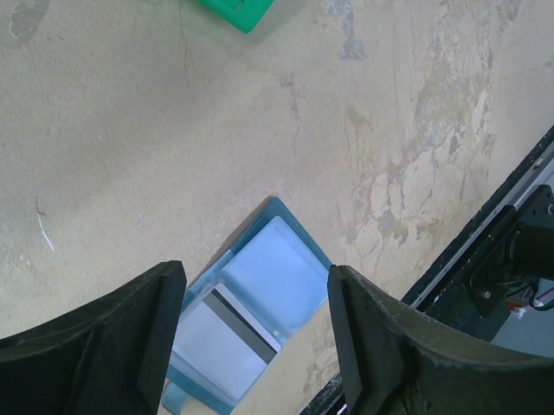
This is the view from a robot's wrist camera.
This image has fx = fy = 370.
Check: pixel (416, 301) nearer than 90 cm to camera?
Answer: yes
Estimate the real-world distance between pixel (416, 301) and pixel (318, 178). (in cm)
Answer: roughly 19.6 cm
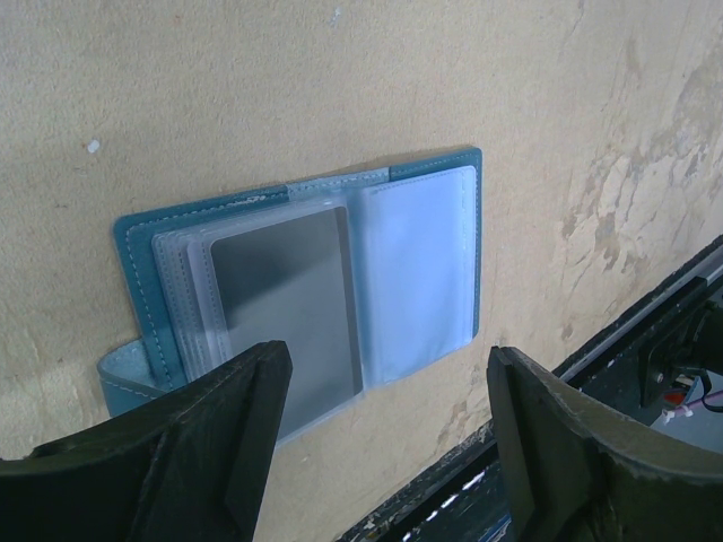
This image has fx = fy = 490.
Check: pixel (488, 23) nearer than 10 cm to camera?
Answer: no
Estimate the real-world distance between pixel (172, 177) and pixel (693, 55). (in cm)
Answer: roughly 35.9 cm
